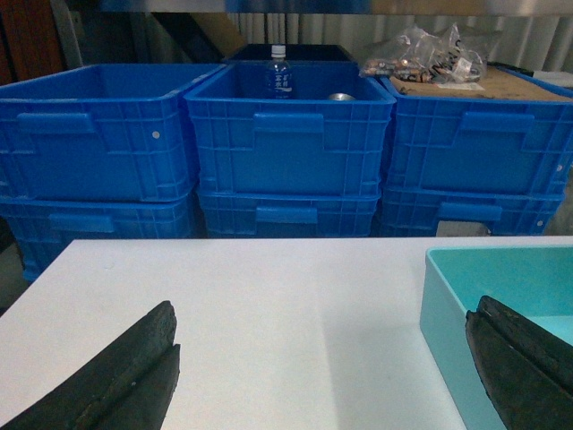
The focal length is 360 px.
What's the range from the camera to the blue box seen at (448, 296)?
33.1 centimetres.
Find the depth of point (60, 260).
53.3 centimetres.
Depth to point (510, 218), please.
64.8 centimetres.
So how far away from us is point (299, 348) in this picture?
39.9 centimetres.
